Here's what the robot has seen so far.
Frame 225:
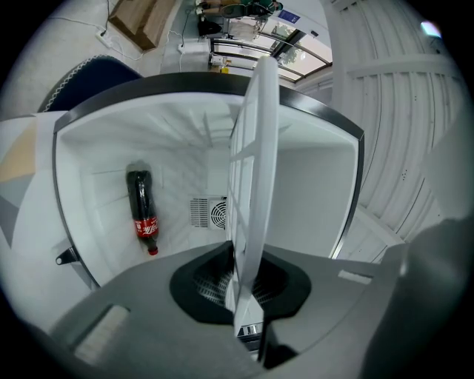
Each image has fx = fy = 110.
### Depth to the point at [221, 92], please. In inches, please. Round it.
~3in

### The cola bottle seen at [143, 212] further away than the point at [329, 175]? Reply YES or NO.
YES

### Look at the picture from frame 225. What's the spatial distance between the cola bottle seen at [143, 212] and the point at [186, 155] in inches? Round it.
~7in

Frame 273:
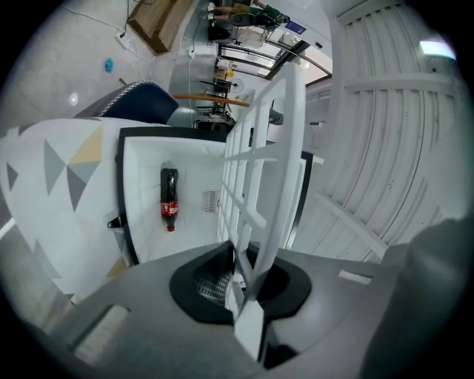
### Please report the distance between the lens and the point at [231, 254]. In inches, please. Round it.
~4in

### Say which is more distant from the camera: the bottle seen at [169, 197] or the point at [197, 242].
the point at [197, 242]

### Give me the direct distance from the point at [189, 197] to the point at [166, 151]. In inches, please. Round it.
~7in

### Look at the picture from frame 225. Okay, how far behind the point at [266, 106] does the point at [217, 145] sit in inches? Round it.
~8in

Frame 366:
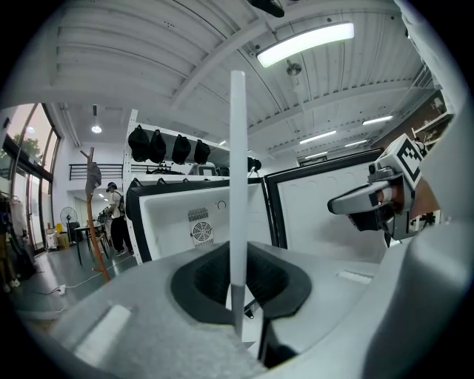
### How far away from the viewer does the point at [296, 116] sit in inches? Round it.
~87in

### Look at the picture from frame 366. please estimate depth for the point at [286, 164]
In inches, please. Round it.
~154in

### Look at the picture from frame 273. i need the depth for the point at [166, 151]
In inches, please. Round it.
~14in

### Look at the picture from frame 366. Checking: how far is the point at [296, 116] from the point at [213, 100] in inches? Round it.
~76in

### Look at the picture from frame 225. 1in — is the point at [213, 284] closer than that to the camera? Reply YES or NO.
NO

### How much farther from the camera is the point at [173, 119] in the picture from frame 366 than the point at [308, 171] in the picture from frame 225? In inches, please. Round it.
53in

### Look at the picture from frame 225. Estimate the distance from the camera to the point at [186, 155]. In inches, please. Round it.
~10in

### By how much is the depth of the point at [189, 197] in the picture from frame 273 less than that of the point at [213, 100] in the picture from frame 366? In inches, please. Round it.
49in

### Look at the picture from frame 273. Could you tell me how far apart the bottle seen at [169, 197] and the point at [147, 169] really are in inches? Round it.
~5in

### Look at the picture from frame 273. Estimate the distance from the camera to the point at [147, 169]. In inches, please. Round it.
~11in

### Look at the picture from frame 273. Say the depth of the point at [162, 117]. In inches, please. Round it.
~17in

